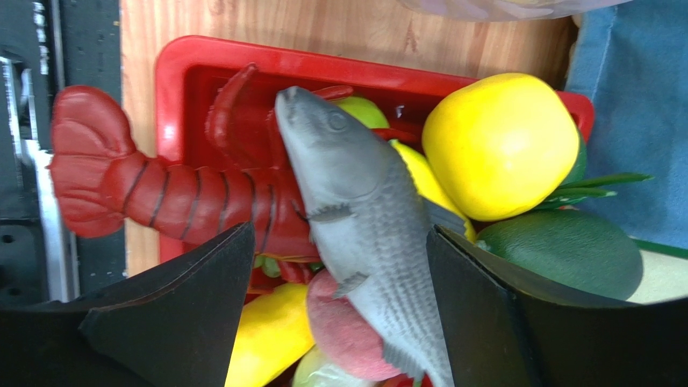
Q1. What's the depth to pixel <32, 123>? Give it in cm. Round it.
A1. Approx. 22 cm.

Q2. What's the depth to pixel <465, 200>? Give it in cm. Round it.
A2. Approx. 18 cm.

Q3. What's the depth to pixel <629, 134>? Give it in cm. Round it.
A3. Approx. 24 cm.

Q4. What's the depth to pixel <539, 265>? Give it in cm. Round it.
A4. Approx. 17 cm.

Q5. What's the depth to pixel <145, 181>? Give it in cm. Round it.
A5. Approx. 16 cm.

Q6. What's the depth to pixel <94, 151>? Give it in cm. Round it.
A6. Approx. 16 cm.

